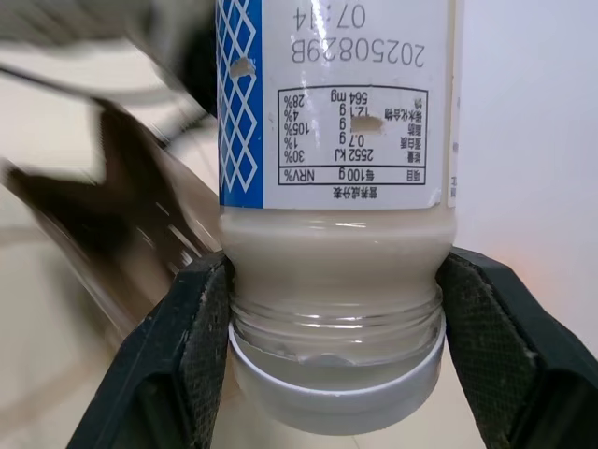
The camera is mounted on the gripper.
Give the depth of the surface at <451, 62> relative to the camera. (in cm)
approx. 7.7 cm
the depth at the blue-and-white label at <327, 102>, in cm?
approx. 7.0 cm
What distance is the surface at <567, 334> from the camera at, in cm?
approx. 6.1 cm
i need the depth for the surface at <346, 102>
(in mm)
approx. 70 mm
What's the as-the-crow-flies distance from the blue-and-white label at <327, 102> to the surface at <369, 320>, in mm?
approx. 44 mm
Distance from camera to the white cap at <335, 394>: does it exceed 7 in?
no
